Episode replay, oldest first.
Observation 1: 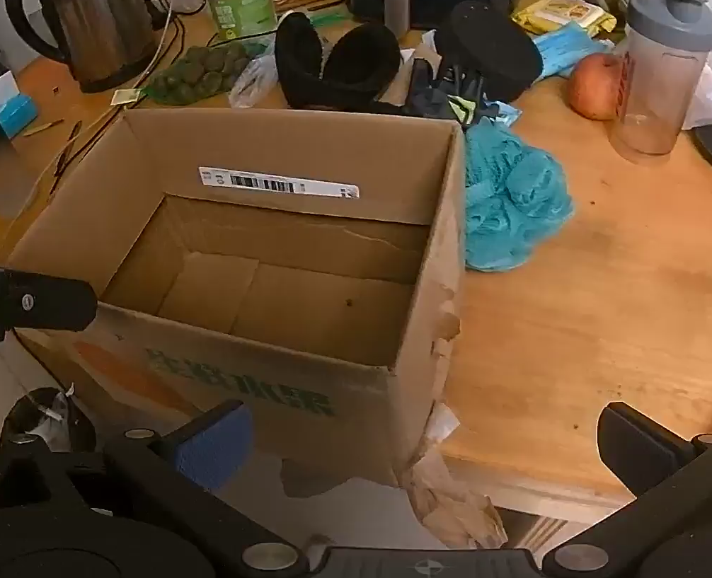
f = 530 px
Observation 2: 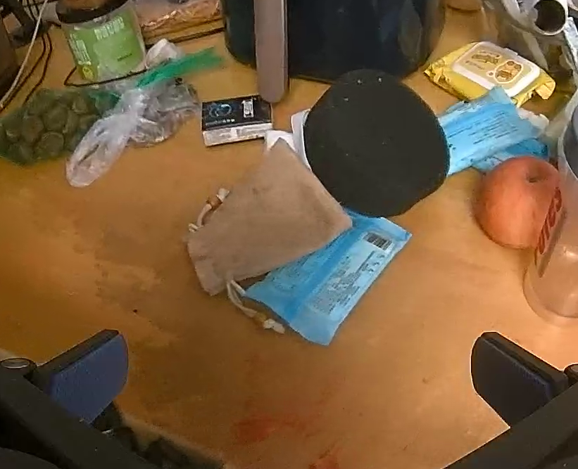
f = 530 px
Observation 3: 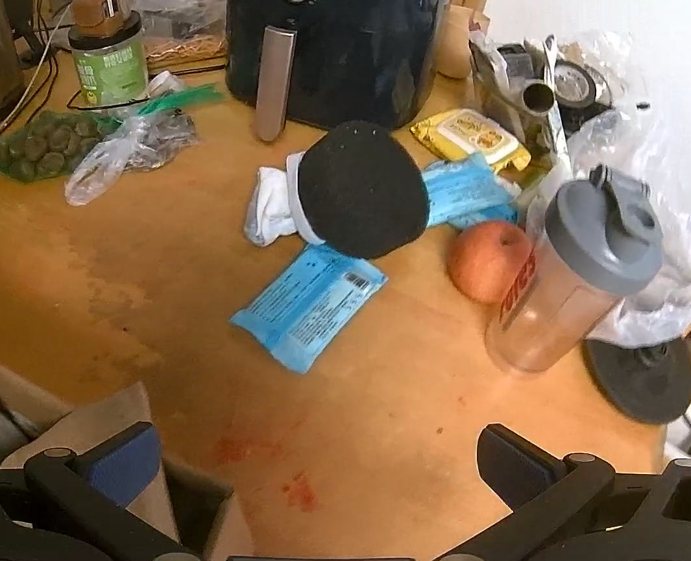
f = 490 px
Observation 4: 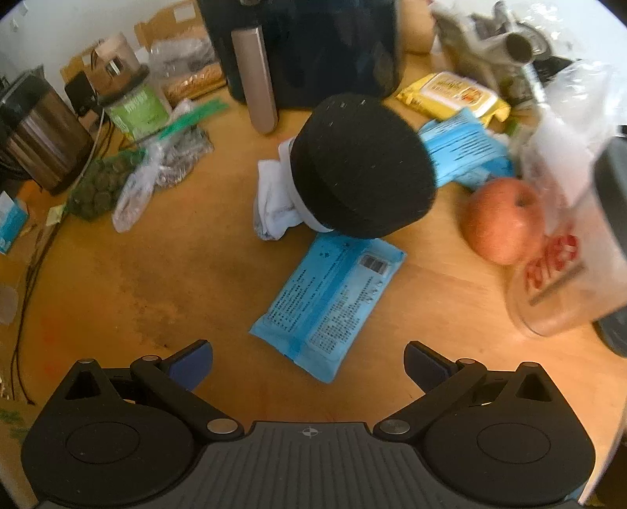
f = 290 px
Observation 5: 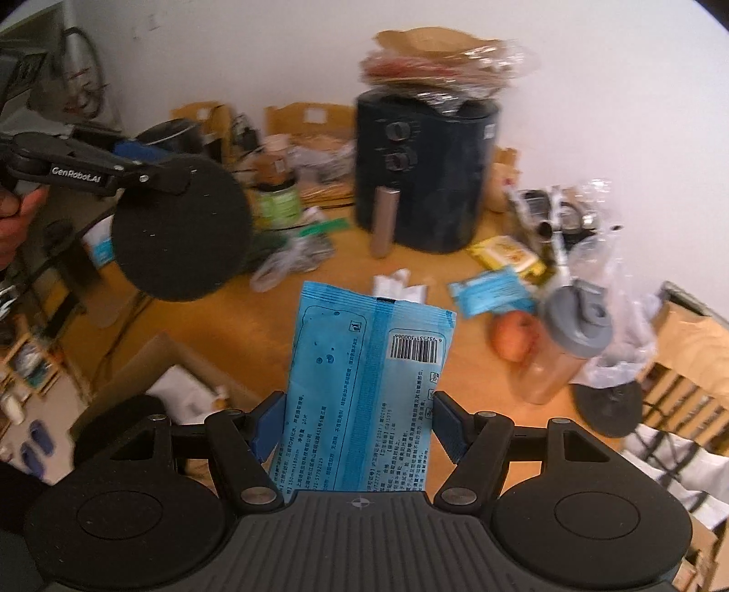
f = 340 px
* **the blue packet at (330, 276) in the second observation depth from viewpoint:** 40.3cm.
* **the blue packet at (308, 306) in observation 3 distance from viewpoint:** 40.1cm.
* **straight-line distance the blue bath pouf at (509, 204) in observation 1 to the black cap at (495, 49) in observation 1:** 24.8cm.
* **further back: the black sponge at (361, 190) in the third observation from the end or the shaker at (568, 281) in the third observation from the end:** The black sponge.
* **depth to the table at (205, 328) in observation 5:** 52.4cm.
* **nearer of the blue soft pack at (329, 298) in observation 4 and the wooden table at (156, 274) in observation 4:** The blue soft pack.
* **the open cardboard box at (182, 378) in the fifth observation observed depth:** 30.6cm.
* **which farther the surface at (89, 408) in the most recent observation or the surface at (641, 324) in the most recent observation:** The surface at (641, 324) in the most recent observation.
